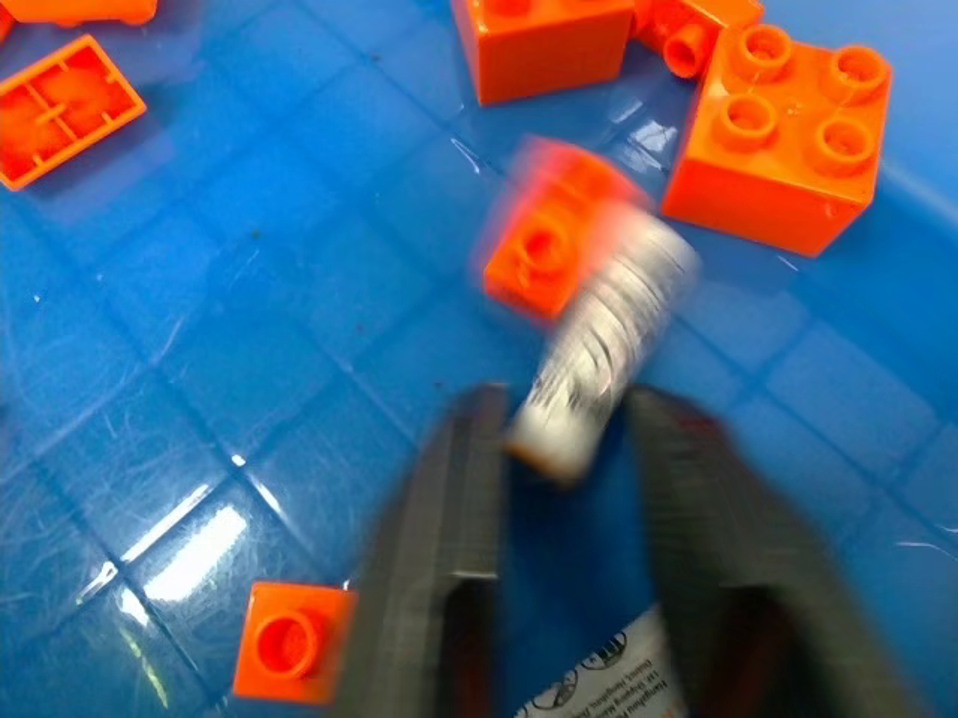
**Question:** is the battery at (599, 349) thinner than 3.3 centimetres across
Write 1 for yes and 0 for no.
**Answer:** 1

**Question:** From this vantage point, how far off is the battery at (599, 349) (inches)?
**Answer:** It's roughly 4 inches from the lens.

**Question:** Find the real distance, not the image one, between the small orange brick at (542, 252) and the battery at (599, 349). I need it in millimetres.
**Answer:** ~22 millimetres

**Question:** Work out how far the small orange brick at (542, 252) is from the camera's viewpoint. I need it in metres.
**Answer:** Close to 0.11 metres.

